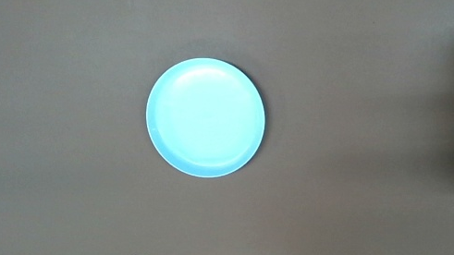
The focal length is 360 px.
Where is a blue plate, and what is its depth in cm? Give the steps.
Location: (205, 108)
Endpoints: (146, 117), (264, 117)
Apparent size = 264 − 146 = 118 px
True size ≈ 18.4 cm
Distance = focal length × true size ÷ apparent size = 360 × 18.4 ÷ 118 = 56.1 cm
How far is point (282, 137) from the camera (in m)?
0.566
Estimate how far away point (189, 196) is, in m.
0.595
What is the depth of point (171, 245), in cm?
61.6
